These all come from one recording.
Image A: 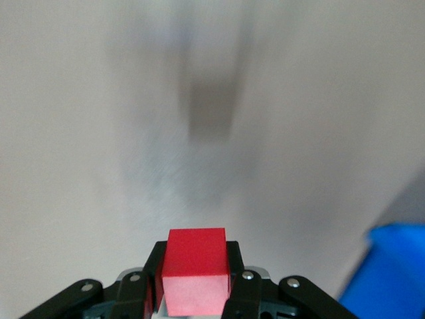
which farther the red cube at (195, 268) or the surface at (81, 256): surface at (81, 256)
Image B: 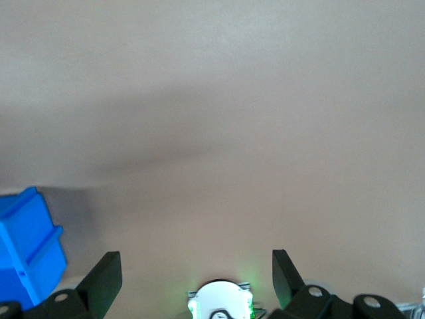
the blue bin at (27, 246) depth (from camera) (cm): 53.5
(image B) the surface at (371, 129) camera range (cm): 59.9
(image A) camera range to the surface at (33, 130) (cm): 21.8
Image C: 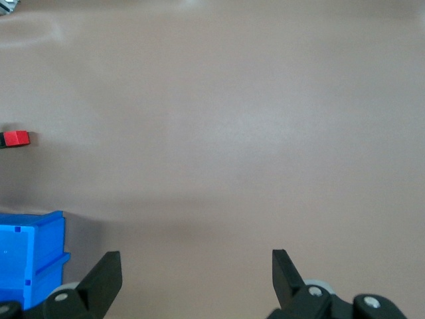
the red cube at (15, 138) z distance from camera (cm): 67.0
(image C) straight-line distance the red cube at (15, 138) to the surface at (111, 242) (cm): 37.4
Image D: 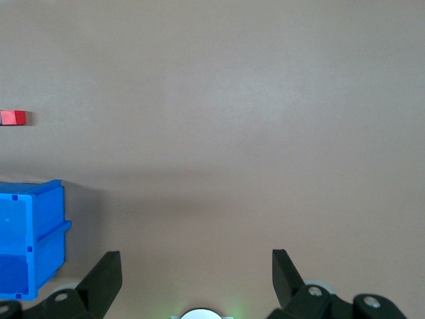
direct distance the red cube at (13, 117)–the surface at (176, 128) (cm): 40.6
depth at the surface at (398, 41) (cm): 63.3
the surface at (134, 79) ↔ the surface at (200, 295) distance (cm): 62.2
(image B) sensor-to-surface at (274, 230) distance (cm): 68.9
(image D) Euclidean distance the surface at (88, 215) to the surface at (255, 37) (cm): 65.1
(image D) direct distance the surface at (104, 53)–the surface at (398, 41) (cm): 74.0
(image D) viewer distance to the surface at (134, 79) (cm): 66.1
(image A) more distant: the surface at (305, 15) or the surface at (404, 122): surface at (404, 122)
